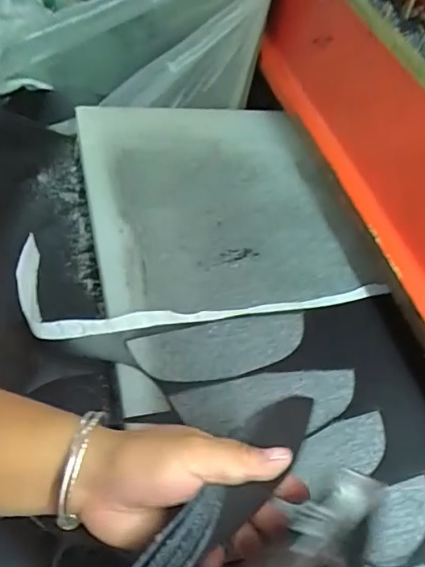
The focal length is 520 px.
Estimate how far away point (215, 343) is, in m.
0.50
